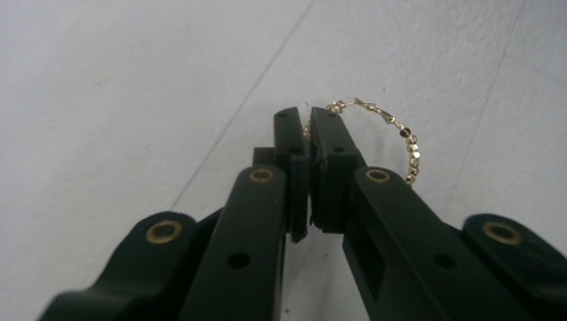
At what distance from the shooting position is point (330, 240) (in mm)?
106

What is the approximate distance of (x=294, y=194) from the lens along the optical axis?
0.09 metres

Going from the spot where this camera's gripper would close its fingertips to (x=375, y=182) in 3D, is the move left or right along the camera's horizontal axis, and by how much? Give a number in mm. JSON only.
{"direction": "right", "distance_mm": 19}

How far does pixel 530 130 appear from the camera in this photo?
0.419 ft

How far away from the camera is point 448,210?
11.4 centimetres

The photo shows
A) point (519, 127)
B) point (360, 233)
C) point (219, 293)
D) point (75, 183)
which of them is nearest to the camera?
point (219, 293)

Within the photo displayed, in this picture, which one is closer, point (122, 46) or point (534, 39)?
point (122, 46)

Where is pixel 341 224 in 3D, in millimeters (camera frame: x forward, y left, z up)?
(89, -18, -19)

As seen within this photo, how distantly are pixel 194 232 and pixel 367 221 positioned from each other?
0.132ft

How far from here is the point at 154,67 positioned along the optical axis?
0.391 feet

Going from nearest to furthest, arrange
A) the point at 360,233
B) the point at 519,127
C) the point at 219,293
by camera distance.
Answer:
the point at 219,293 < the point at 360,233 < the point at 519,127

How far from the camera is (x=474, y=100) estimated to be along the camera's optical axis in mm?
129

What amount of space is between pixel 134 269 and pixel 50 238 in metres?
0.07

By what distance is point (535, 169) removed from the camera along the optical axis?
0.403 ft

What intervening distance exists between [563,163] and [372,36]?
3.92 inches

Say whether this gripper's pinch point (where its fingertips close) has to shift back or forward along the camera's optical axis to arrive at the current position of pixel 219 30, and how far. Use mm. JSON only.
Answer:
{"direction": "forward", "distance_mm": 19}

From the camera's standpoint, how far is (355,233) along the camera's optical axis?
0.08 m

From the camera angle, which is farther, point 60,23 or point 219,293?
point 60,23

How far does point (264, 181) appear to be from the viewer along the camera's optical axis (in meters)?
0.08

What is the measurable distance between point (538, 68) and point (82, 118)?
0.665 ft

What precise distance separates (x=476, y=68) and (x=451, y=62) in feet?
0.04

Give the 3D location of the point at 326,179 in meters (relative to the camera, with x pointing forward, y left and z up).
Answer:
(0.085, -0.013, -0.006)

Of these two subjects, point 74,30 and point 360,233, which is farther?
point 74,30

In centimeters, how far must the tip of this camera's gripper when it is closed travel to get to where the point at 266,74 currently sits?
3.7

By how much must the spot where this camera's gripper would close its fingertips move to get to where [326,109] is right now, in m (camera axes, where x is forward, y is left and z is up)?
(0.012, -0.013, 0.017)

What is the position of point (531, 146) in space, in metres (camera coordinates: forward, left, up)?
(0.126, -0.108, 0.006)

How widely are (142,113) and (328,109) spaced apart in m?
0.07
